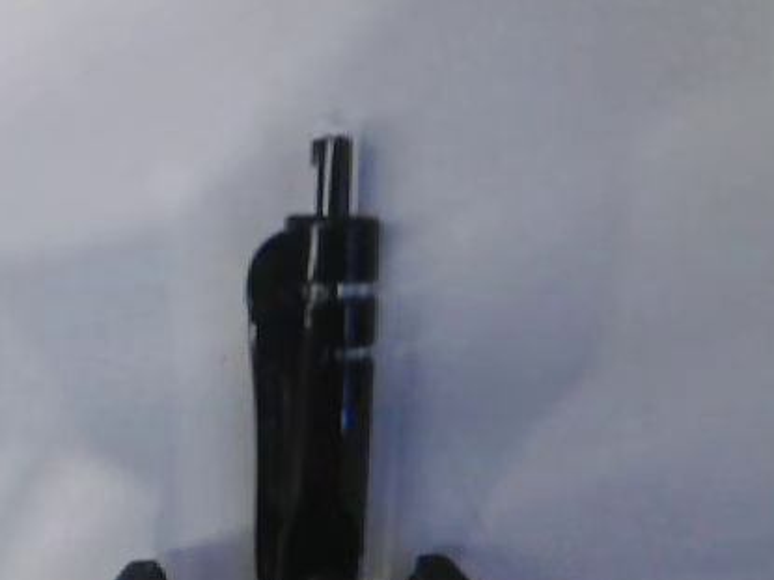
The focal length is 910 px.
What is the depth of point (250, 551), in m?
0.126
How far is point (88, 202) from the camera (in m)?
0.120
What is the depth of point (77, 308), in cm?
12.3
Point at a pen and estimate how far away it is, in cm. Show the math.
Pixel: (310, 284)
Edge pixels: (257, 504), (365, 508)
Apparent size = sqrt((365 - 257)**2 + (508 - 504)**2) = 108 px
True size ~ 1.4 cm
Depth = focal length * true size / apparent size = 910 * 1.4 / 108 = 11.8 cm
